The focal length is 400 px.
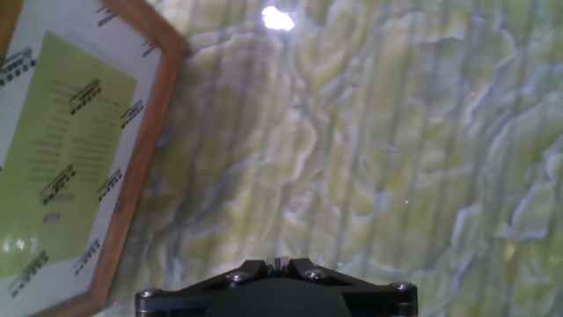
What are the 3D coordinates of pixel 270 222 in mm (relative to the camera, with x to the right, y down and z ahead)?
(-17, 85, 499)

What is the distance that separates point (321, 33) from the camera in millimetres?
512

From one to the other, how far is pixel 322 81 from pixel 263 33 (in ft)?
0.32

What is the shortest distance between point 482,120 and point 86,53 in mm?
472

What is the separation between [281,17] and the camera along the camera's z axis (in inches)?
19.97

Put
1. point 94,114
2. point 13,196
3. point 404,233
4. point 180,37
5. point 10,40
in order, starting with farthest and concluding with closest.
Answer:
point 404,233, point 180,37, point 94,114, point 13,196, point 10,40

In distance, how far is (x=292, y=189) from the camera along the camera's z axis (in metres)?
0.50

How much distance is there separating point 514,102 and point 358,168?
231 millimetres

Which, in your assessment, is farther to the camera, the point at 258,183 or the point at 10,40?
the point at 258,183

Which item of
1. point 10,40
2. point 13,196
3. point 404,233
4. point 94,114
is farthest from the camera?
point 404,233

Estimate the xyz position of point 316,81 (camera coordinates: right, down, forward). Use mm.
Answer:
(41, -94, 510)

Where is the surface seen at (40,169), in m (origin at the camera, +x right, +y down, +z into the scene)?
(-0.197, 0.012, 0.322)

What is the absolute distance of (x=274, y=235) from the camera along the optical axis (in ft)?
1.64

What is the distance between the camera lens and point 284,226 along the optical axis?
0.50 m

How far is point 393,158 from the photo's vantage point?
51.7 cm

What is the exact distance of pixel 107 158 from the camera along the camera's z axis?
41.1 centimetres

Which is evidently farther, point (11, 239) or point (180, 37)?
point (180, 37)

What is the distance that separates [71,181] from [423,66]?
0.43 m

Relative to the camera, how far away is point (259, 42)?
0.50 metres

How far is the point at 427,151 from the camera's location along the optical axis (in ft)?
1.71

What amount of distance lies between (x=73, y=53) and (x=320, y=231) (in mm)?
335

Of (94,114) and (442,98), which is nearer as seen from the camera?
(94,114)

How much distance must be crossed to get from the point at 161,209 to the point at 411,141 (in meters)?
0.33
